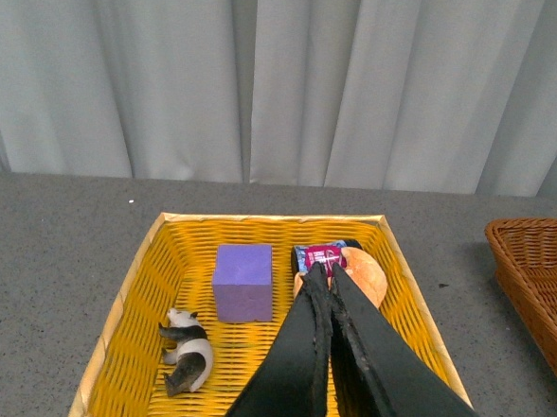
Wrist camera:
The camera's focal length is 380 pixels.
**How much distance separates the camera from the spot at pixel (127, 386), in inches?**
That's 12.0 inches.

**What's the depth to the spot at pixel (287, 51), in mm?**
Depth: 487 millimeters.

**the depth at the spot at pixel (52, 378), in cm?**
About 34.4 centimeters.

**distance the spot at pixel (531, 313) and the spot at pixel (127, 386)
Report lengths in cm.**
Around 39.2 centimeters, point to point.

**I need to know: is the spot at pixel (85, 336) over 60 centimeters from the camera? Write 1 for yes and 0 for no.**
0

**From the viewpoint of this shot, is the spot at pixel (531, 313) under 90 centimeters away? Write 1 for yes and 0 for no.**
1

